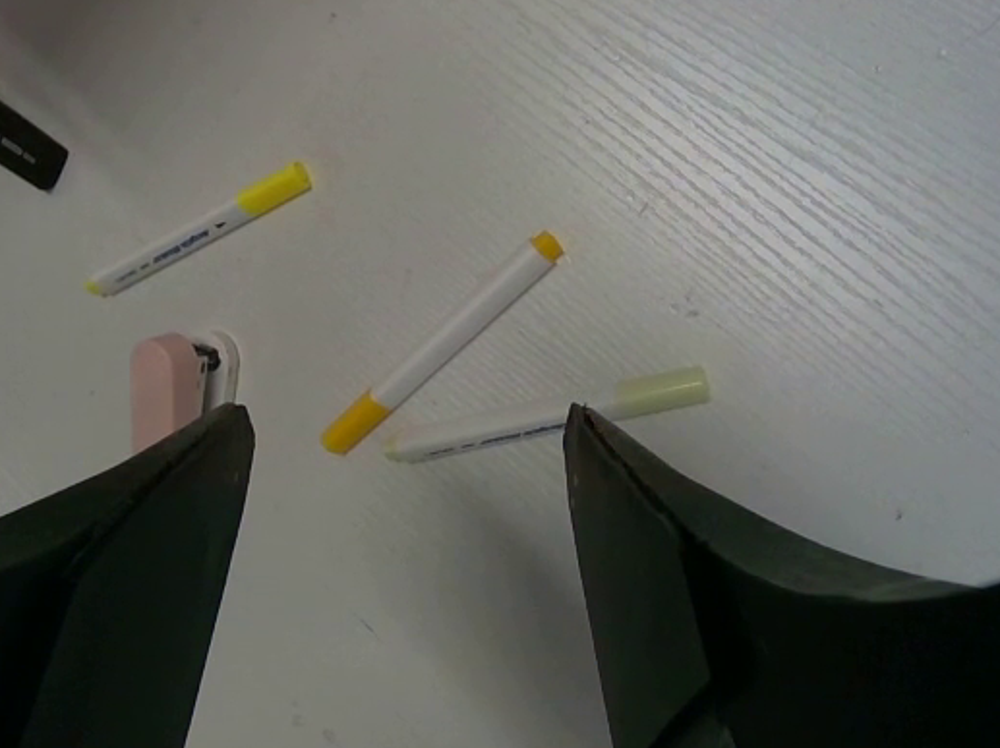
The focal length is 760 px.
Operator: Is the white stick @ (635, 397) left or right of the gripper, and by how much?
A) left 7.4 centimetres B) right 7.4 centimetres
Robot: B
Operator: find the forward offset of the white stick @ (635, 397) from the fingertips along the approach axis
A) 7.1 centimetres B) 14.5 centimetres
Robot: A
